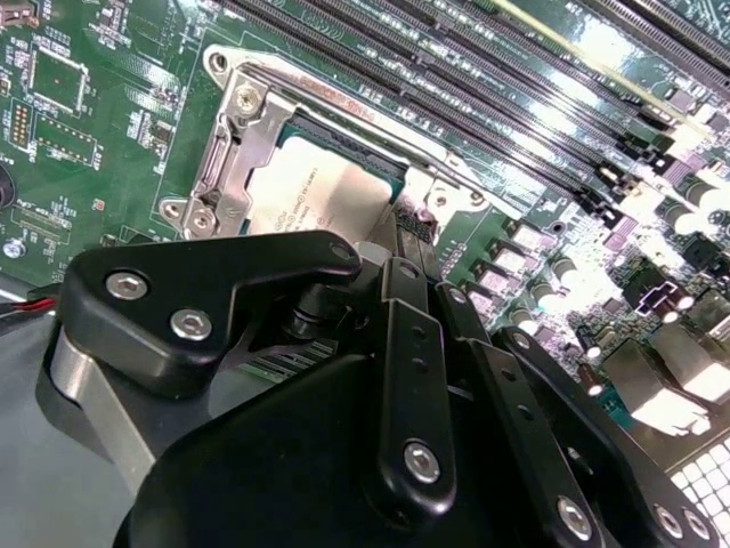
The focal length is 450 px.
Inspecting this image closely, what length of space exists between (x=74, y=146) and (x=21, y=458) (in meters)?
0.103

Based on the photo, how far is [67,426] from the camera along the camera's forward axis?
8.0 centimetres

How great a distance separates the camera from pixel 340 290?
0.110m

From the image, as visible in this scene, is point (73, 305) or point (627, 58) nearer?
point (73, 305)

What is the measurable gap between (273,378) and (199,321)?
13.7 centimetres

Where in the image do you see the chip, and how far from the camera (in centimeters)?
[317,188], 14.9 centimeters

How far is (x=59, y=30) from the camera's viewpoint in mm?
135

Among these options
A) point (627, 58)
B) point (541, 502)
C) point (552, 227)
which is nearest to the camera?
point (541, 502)

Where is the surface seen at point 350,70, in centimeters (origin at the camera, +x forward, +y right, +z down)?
(13.5, -0.4, -6.0)

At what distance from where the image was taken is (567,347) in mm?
188

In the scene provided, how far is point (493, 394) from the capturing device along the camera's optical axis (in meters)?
0.088

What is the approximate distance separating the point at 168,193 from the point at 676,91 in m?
0.168

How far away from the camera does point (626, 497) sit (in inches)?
3.37

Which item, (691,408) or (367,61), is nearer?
(367,61)

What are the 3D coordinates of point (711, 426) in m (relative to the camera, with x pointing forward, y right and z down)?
(0.165, 0.129, 0.057)

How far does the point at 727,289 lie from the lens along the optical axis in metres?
0.164

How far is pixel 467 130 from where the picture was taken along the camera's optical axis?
5.64 inches

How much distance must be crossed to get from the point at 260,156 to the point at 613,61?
0.360 feet
